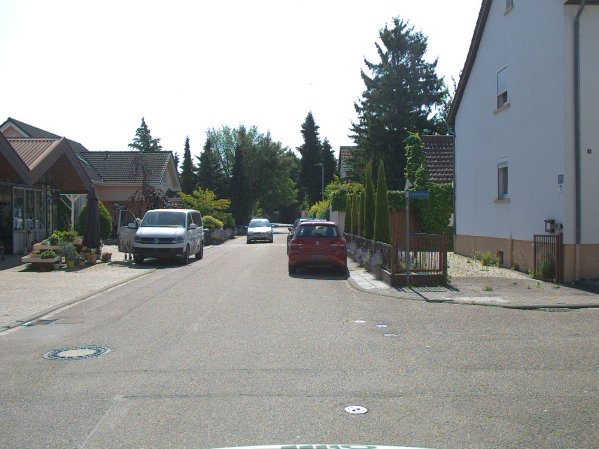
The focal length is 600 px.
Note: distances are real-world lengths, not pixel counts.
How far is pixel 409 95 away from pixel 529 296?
146ft

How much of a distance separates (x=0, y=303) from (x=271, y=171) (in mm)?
56922

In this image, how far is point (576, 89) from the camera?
14.2m

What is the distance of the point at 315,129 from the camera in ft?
228

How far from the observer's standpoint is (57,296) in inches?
522

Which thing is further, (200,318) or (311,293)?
(311,293)

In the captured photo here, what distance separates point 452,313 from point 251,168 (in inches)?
2232

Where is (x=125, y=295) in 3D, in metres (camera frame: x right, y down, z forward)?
(-3.78, 1.48, 13.15)

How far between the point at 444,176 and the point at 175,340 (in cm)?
2328

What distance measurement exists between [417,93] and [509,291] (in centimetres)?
4378

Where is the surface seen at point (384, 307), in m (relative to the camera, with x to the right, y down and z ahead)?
(1.54, 1.43, 10.96)

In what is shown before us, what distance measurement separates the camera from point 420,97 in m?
55.6

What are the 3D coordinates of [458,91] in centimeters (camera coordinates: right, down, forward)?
(597, -476, 2269)

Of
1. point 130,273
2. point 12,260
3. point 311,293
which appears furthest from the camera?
point 12,260

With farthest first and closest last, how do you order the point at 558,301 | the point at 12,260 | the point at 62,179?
the point at 62,179
the point at 12,260
the point at 558,301

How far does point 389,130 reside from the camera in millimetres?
55544

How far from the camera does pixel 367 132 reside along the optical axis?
55.7 metres

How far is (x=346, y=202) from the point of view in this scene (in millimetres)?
28733

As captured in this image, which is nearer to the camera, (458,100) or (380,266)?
(380,266)

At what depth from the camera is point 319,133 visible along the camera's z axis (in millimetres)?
69536

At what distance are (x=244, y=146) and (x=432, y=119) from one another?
21.7 m

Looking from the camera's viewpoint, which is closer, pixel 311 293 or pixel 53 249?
pixel 311 293

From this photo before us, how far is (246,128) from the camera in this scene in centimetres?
6527
